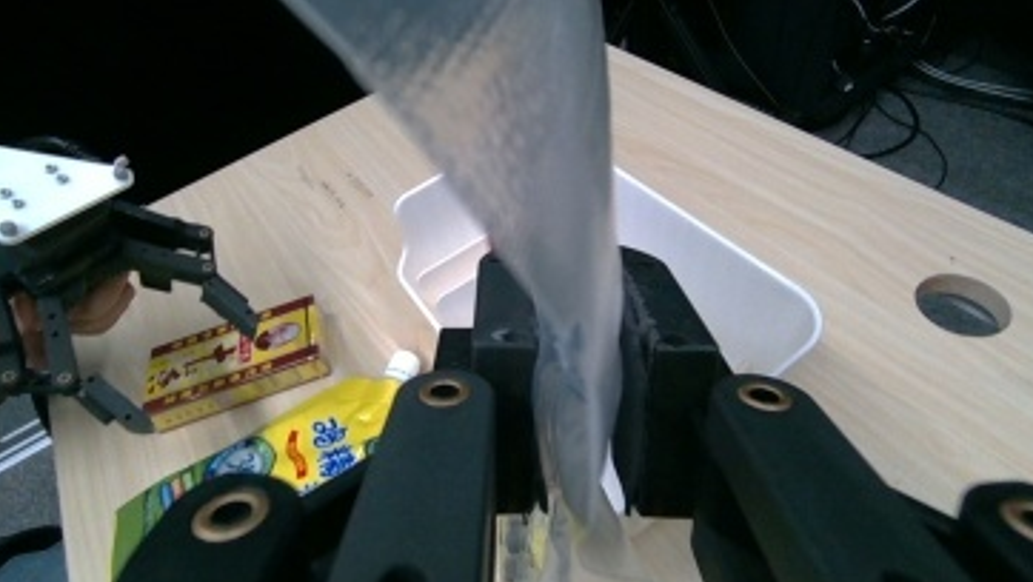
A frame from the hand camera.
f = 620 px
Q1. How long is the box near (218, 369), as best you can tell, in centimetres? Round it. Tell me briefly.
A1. The true length of the box near (218, 369), not its pixel size, is 12 cm.

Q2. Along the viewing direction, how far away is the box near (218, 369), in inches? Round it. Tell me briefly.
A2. The box near (218, 369) lies at roughly 16 in from the camera.

